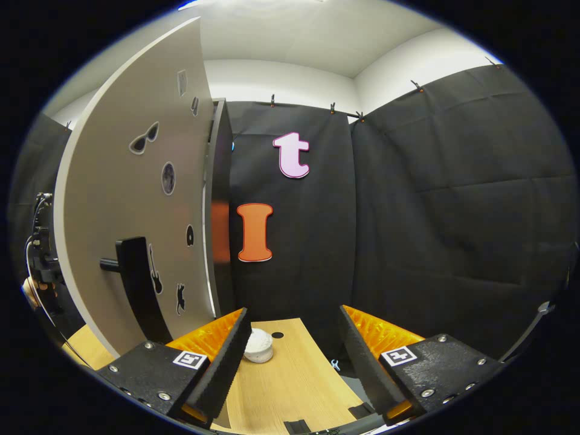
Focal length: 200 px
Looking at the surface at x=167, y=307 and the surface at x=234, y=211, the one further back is the surface at x=234, y=211.
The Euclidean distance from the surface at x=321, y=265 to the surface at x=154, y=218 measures 754 mm.
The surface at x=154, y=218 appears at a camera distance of 159 mm.
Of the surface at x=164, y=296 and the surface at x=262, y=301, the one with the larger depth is the surface at x=262, y=301.
